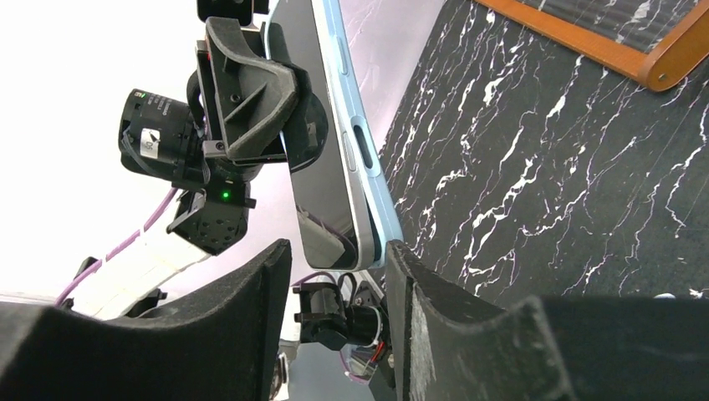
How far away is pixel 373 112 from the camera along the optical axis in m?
0.773

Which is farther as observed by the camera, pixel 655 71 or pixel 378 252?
pixel 655 71

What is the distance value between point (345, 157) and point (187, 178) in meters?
0.232

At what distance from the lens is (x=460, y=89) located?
58.3cm

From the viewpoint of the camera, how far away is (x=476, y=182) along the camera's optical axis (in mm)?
493

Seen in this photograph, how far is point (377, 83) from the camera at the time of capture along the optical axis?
0.754 metres

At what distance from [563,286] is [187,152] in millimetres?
369

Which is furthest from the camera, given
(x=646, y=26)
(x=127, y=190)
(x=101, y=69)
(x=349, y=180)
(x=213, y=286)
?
(x=127, y=190)

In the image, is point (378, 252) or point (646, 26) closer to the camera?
point (378, 252)

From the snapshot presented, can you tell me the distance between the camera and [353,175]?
150 millimetres

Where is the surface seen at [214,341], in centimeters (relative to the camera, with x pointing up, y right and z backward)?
(-2.4, -2.4, -6.3)

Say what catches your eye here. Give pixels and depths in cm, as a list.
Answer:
- phone screen (322, 168): 17.2 cm

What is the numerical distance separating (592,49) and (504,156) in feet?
0.477

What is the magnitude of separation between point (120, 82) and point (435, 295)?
2.336 ft

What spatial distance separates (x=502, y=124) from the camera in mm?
479

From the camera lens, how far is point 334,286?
0.561 m

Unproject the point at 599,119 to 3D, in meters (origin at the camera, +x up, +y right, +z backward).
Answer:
(0.086, 0.246, -0.363)

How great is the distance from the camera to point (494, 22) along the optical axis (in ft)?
1.818
